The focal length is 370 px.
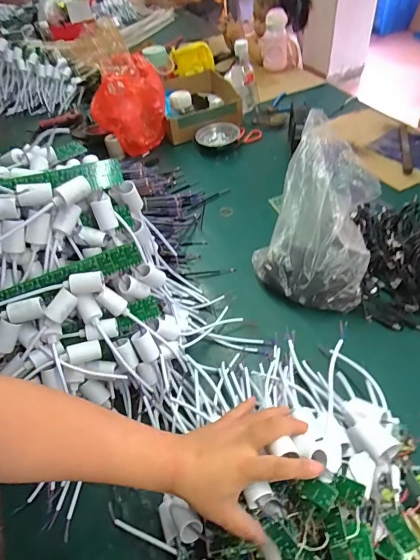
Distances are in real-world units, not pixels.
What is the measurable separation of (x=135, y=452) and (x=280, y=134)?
1.041 m

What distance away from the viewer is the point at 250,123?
123.2 centimetres

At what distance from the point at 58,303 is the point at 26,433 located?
0.670 ft

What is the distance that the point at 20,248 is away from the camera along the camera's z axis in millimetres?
525

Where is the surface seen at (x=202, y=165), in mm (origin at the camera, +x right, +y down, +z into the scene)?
(-22, -334, 1093)

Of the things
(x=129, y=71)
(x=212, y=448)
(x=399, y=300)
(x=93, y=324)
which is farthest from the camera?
(x=129, y=71)

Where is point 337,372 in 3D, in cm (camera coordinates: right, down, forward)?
(19.4, 14.1, 57.0)

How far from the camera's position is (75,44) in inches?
67.43

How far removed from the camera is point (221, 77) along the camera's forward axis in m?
1.299

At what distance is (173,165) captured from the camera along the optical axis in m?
1.100

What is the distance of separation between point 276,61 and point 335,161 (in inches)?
39.09

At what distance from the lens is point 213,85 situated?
134.9 centimetres

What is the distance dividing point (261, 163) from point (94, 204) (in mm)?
641

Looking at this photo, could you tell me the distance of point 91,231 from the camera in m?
0.551

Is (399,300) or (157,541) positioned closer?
(157,541)

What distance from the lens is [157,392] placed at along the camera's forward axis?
601mm

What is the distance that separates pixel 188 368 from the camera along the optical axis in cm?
59.7

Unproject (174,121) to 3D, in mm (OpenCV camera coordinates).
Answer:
(-111, -487, 1154)

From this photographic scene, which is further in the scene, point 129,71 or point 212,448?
point 129,71

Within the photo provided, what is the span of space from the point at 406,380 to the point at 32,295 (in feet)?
1.908

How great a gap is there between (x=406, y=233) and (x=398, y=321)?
0.736 feet

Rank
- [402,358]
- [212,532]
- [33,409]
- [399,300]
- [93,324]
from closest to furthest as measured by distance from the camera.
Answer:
[33,409], [212,532], [93,324], [402,358], [399,300]

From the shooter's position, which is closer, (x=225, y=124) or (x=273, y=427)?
(x=273, y=427)
